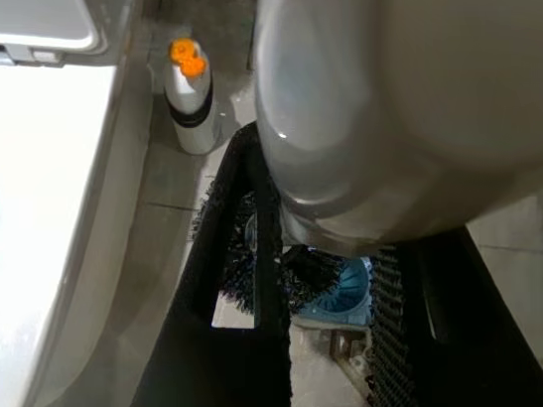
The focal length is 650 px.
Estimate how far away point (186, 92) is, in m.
0.774
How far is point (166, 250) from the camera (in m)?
0.952
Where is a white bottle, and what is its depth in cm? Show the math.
Pixel: (189, 74)
Opposite edges: (166, 99), (214, 92)
Apparent span = sqrt((214 - 166)**2 + (99 - 92)**2) = 49 px
Real span ~ 6.0 cm
Depth = focal length * real span / apparent span = 650 * 6.0 / 49 = 79.6 cm
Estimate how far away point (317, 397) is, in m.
0.894
